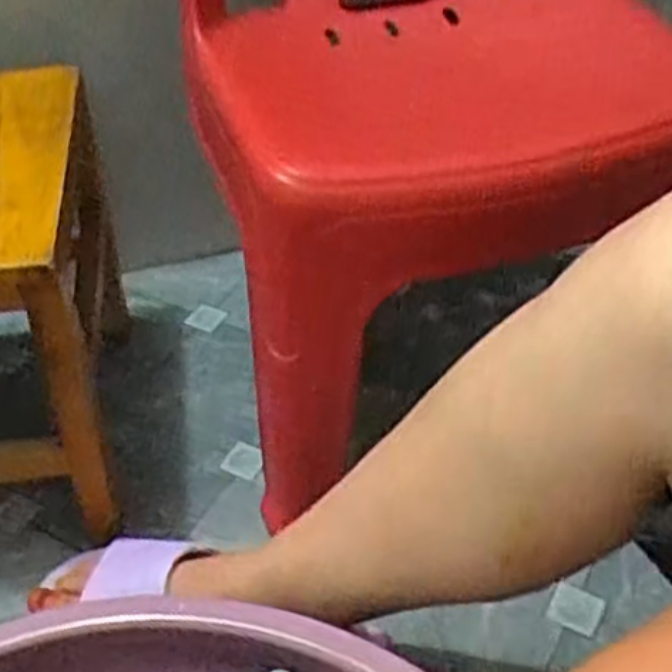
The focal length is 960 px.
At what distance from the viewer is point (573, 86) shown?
882mm

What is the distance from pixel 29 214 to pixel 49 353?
0.094 m

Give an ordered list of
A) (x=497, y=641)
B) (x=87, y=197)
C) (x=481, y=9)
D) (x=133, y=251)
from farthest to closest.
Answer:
(x=133, y=251) > (x=87, y=197) > (x=481, y=9) > (x=497, y=641)

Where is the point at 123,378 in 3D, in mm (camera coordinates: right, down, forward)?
(-196, 39, 869)

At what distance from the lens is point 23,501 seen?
783 mm

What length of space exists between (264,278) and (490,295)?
5.74 inches

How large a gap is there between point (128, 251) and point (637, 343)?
72.4 centimetres

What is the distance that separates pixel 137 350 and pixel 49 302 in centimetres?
30.1

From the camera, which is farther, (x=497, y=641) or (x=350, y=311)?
(x=497, y=641)

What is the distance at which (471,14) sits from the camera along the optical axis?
772 mm

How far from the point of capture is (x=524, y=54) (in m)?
0.821

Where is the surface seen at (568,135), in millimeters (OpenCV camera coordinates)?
(227, -196, 955)

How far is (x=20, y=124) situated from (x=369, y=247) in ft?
0.972

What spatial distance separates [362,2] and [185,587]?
0.478 metres

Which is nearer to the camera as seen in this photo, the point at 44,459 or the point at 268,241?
the point at 268,241

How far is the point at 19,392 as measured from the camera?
36.23 inches

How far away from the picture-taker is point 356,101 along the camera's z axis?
860 mm

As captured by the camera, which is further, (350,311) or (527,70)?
(527,70)

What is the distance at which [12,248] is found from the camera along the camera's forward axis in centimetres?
59.1

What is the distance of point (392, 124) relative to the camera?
0.897 metres

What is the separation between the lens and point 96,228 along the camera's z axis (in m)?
0.925

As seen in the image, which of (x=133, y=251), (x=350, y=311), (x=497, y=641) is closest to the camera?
(x=350, y=311)

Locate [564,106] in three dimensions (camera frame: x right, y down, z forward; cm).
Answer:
(21.1, -21.4, 90.4)
